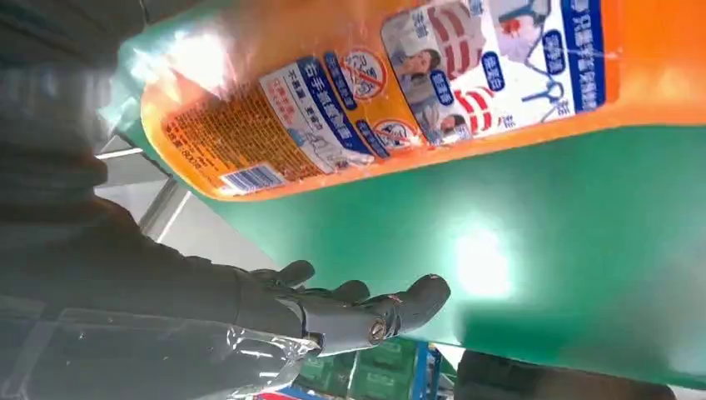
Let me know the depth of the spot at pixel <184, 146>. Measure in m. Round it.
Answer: 0.14
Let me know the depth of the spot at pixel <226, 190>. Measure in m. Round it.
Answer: 0.15
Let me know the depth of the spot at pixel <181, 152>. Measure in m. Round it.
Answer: 0.14
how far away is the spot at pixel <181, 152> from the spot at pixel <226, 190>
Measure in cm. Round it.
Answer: 2
